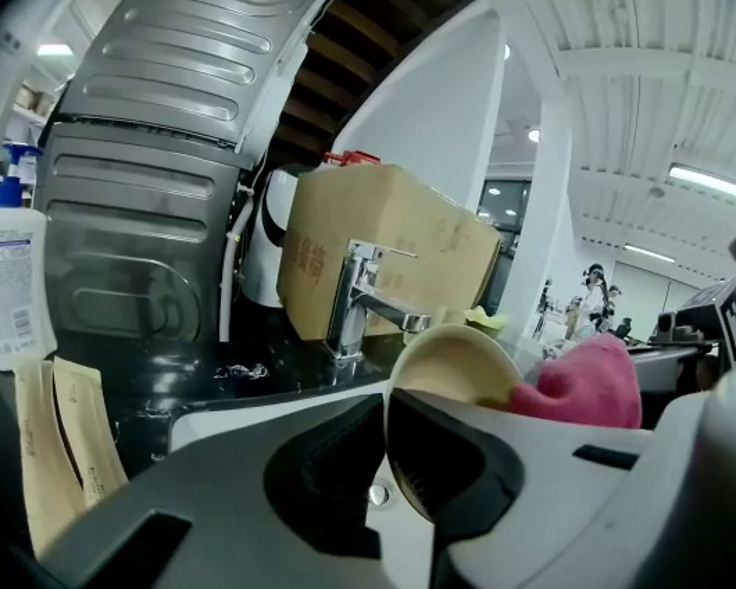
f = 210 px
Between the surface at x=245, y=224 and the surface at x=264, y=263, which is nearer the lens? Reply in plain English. Looks like the surface at x=245, y=224.
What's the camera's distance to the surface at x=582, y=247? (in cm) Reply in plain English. Looks like 280.4 cm.
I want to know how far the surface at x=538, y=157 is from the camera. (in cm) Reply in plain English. Around 108.5 cm.
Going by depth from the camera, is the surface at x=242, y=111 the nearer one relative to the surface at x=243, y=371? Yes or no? No.
